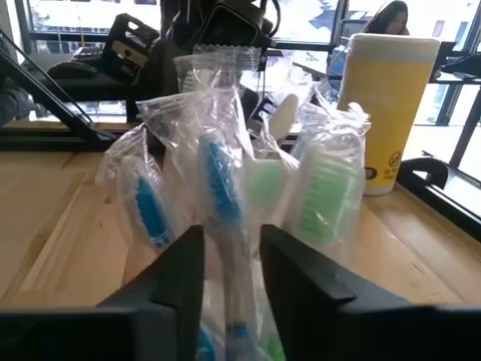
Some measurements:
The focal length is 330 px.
how far till the fingertips are even with the wrapped brush located at (219, 205)
Measure in inches. Answer: 0.6
Gripper needs to face the wrapped brush located at (219, 205). What's the shift across and up/down (inches)? Answer: 0.2 to the left, then 0.2 up
